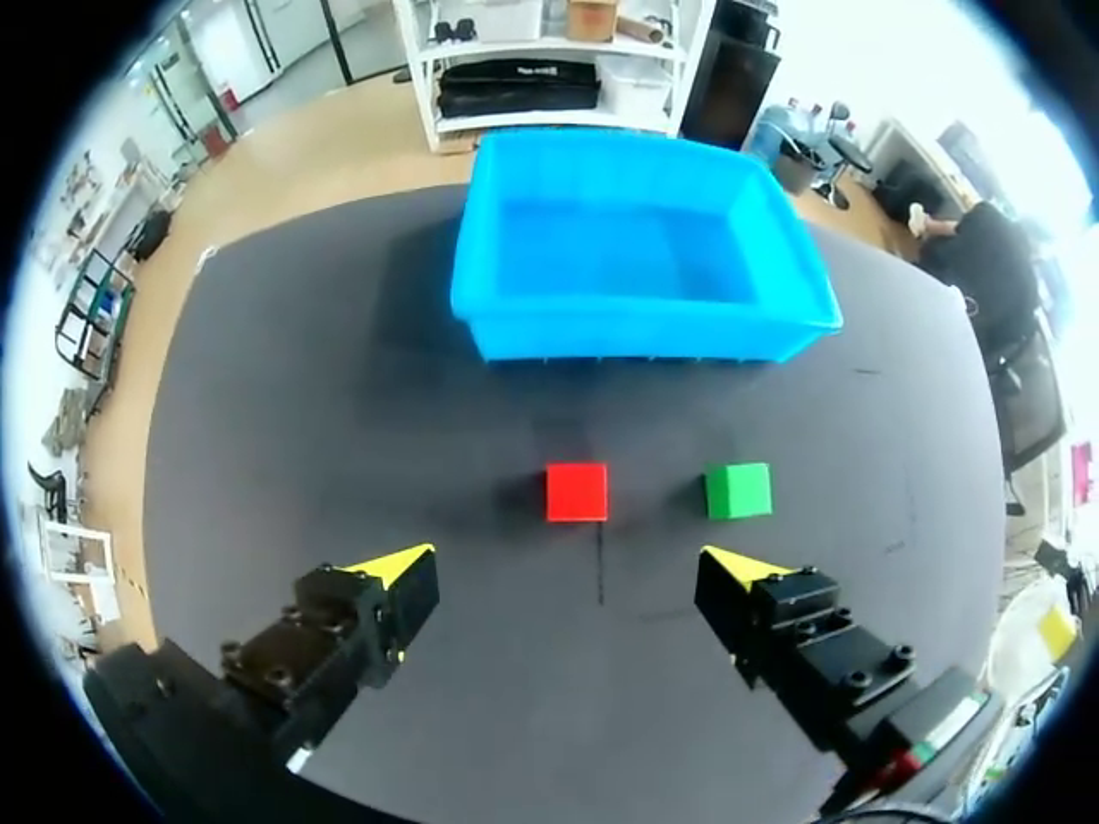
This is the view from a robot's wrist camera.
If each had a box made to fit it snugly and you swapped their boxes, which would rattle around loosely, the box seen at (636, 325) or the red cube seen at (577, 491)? the red cube
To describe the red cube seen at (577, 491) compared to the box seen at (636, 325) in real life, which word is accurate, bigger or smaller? smaller
